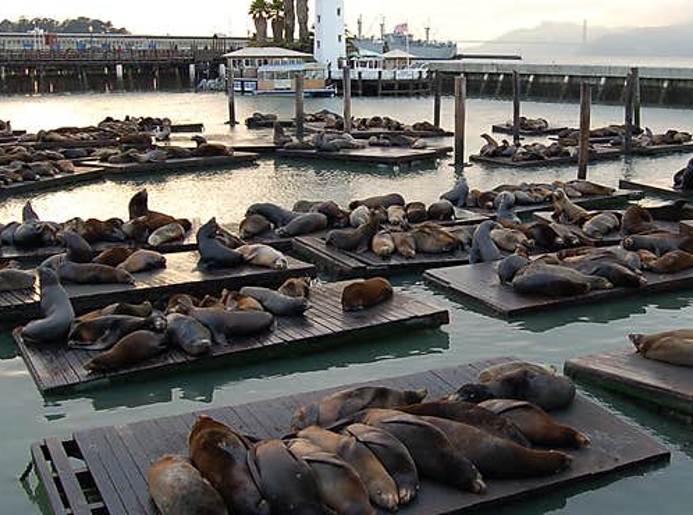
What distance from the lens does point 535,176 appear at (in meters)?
21.2

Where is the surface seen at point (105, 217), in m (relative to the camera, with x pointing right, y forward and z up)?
(-4.06, 15.99, 0.67)

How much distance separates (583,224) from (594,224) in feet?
0.82

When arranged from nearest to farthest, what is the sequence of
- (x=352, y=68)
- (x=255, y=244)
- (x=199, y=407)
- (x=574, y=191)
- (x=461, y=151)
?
(x=199, y=407)
(x=255, y=244)
(x=574, y=191)
(x=461, y=151)
(x=352, y=68)

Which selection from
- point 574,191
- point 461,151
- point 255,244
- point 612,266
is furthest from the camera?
point 461,151

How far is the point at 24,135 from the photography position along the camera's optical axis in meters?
25.7

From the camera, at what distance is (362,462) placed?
16.3 feet

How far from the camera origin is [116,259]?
34.0ft

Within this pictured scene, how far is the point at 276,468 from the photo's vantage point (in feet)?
15.7

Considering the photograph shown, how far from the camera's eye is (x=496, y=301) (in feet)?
30.2

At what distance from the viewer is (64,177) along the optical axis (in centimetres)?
1955

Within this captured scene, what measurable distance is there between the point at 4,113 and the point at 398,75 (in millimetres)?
19213

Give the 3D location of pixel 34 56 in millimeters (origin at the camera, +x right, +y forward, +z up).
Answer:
(-17697, 54480, 11448)

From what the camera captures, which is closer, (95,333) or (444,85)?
(95,333)

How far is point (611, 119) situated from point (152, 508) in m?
35.3

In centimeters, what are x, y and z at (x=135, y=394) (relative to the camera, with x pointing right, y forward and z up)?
(-162, 726, -107)

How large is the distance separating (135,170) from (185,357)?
14.2m

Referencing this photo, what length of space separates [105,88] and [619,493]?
55119mm

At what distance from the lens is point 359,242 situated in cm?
1144

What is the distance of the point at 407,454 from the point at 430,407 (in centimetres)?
58

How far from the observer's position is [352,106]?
44974 millimetres

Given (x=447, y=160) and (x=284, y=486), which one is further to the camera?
(x=447, y=160)

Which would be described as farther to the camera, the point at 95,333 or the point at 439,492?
the point at 95,333
